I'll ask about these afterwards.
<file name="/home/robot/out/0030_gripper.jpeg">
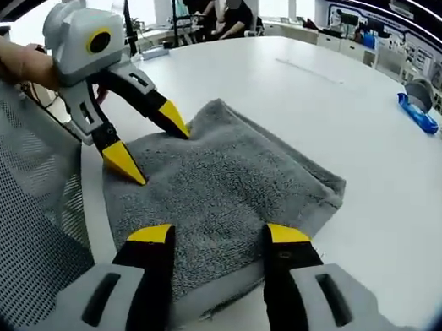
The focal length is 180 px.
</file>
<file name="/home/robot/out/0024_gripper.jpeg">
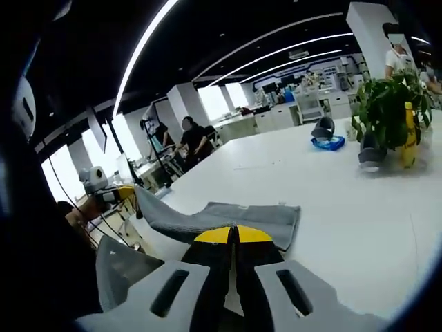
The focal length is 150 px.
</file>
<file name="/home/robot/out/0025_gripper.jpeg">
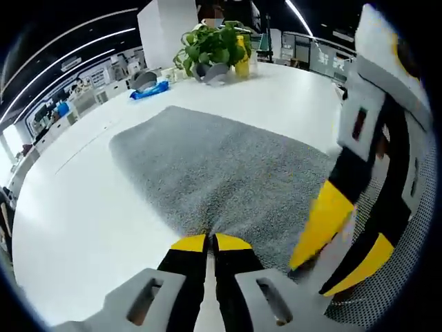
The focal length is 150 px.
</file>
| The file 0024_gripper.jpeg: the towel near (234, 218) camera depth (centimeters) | 42.1 |
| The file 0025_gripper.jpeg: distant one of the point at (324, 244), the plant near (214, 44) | plant near (214, 44) |
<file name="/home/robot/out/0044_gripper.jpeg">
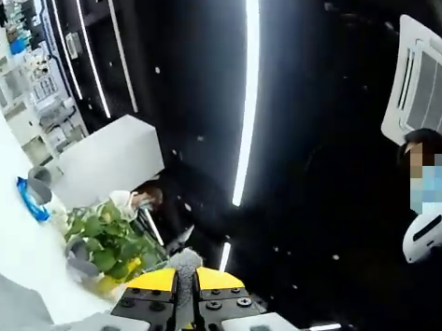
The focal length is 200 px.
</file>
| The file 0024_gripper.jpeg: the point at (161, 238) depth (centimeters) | 44.7 |
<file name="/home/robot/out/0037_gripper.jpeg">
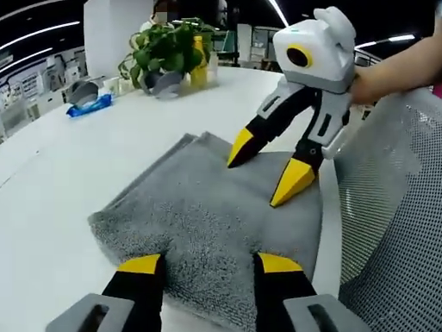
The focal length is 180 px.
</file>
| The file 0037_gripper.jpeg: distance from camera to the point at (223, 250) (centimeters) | 11.7 |
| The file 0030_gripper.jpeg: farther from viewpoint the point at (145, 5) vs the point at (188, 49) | point at (145, 5) |
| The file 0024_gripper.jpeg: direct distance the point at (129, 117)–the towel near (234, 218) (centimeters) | 525.5 |
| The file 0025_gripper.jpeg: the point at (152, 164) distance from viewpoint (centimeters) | 19.1 |
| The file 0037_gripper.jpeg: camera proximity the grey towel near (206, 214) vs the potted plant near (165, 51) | grey towel |
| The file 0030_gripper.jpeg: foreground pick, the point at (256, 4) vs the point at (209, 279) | point at (209, 279) |
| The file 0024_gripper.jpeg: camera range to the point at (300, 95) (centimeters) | 238.2 |
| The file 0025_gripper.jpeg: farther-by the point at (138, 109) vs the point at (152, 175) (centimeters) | 23.3 |
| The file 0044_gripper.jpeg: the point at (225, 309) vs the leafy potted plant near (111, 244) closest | point at (225, 309) |
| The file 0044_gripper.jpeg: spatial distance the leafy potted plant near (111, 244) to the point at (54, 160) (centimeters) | 277.9 |
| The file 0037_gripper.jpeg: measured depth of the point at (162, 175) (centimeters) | 18.4 |
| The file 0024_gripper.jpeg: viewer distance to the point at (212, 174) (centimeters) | 85.4 |
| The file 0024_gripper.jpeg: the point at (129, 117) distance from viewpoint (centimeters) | 402.6 |
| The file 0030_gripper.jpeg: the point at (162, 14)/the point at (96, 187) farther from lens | point at (162, 14) |
